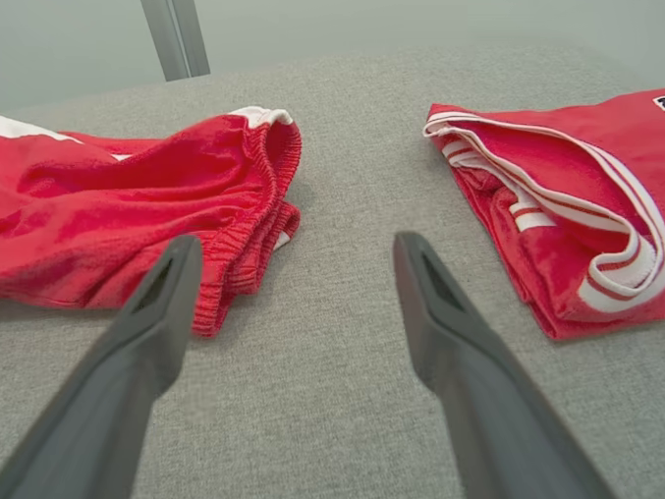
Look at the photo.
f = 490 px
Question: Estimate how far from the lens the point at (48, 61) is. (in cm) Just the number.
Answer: 67.0

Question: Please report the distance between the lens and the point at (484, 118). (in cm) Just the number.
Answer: 28.3

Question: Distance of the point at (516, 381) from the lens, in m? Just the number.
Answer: 0.075

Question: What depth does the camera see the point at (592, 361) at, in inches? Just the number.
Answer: 8.7

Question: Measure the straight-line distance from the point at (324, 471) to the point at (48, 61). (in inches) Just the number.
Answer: 29.1

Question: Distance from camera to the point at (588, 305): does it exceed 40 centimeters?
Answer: no

